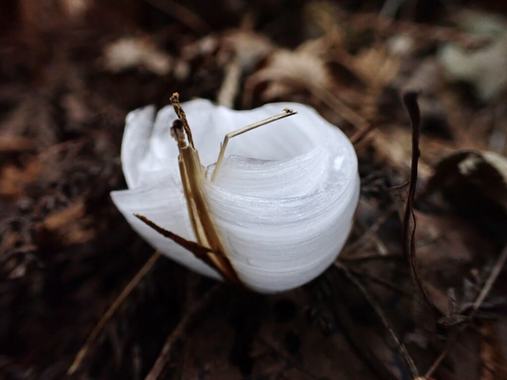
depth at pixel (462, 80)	300 mm
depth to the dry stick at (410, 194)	142 mm
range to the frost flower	145 mm
